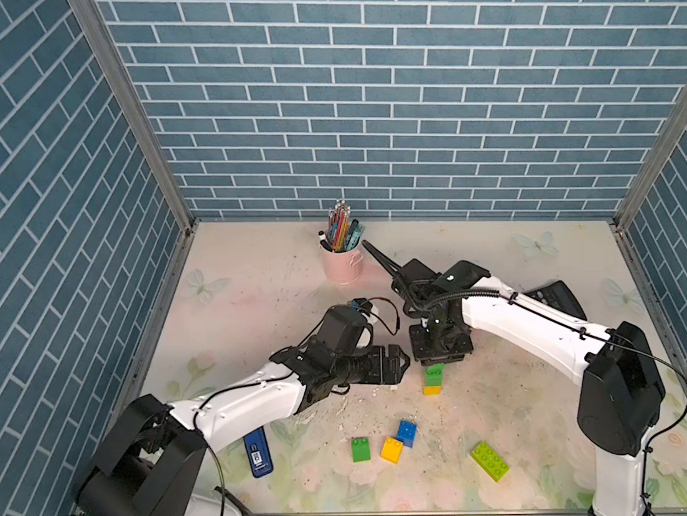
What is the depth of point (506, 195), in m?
1.214
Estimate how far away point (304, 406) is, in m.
0.638
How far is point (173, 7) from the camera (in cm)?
85.2
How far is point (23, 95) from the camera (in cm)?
71.2
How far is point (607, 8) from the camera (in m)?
0.860
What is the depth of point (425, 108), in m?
1.013
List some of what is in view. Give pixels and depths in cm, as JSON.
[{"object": "long lime lego brick", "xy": [496, 469], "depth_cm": 81.7}, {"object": "small blue lego", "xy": [407, 432], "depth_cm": 83.8}, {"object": "blue black usb device", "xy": [261, 457], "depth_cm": 81.5}, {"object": "pink pen cup", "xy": [343, 267], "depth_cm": 105.5}, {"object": "yellow lego", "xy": [391, 451], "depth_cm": 83.8}, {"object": "small green lego", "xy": [361, 447], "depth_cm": 83.8}]
